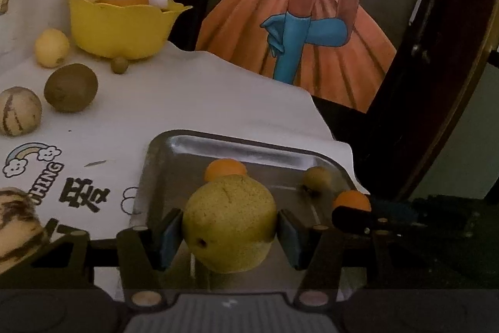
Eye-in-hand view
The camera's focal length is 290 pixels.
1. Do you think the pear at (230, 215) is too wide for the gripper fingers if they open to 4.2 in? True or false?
False.
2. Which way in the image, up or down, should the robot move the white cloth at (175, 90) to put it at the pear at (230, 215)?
down
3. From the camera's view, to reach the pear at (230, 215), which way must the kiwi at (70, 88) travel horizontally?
right
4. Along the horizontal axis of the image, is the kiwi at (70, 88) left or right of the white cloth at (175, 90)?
left
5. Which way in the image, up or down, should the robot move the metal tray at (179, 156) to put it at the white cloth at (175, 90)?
up
